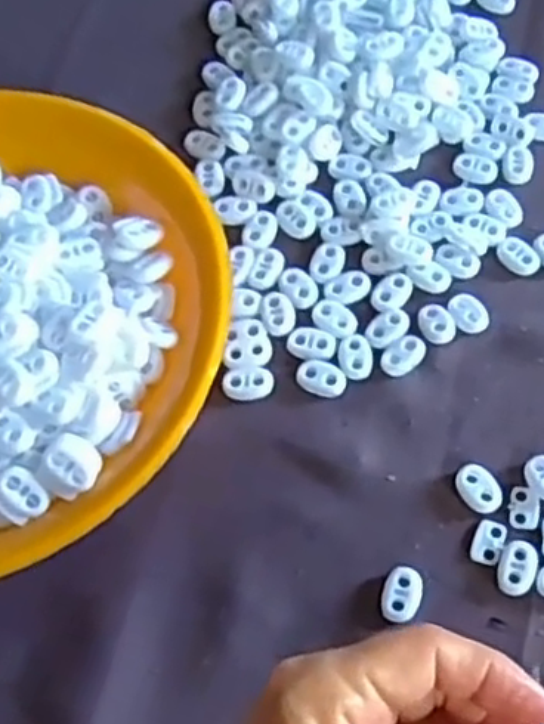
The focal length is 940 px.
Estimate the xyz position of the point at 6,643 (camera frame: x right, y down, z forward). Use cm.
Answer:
(-10.6, 11.4, 39.5)

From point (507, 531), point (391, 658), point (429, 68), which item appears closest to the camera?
point (391, 658)

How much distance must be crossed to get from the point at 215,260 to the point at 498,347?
135 mm

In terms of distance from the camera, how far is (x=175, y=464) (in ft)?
1.36

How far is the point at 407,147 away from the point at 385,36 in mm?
71

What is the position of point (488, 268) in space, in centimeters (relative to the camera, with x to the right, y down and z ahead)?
(10.5, -4.5, 44.7)

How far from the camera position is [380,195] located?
469 mm

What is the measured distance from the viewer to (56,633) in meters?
0.39

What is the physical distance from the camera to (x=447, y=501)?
0.40 meters

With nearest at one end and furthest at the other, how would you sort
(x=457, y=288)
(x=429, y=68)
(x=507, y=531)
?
(x=507, y=531)
(x=457, y=288)
(x=429, y=68)

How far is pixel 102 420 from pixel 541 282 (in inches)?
8.33

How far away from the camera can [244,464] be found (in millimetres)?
415

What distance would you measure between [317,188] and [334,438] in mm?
136

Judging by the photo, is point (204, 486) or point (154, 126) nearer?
point (204, 486)

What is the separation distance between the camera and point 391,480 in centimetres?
40.5

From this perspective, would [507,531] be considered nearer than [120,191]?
Yes

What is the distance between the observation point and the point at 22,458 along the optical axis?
15.47 inches

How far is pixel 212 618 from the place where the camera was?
386 millimetres

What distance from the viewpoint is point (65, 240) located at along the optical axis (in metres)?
0.44

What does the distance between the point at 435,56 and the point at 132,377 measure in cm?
24.1

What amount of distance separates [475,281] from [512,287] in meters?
0.02

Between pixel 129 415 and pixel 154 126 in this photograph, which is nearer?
pixel 129 415

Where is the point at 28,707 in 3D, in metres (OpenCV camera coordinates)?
(-0.093, 0.134, 0.379)
